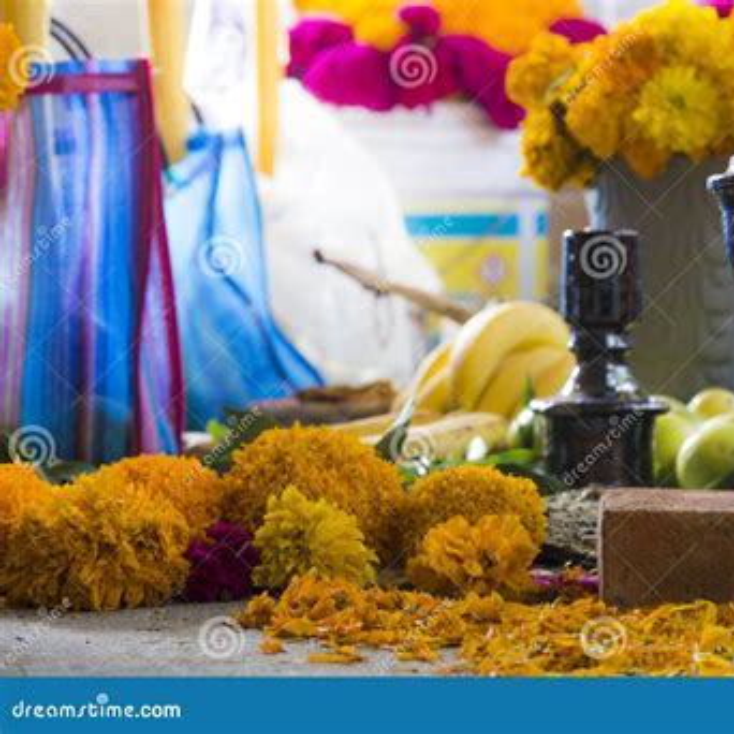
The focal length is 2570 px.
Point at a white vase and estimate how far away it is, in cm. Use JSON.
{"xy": [683, 282], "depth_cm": 182.7}
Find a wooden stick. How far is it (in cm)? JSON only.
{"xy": [400, 290], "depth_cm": 202.7}
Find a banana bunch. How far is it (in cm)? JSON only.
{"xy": [496, 361], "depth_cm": 189.7}
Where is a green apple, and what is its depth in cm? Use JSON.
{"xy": [724, 449], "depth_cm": 161.6}
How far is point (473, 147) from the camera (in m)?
2.37
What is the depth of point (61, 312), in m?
1.68
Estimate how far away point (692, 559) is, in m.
1.33
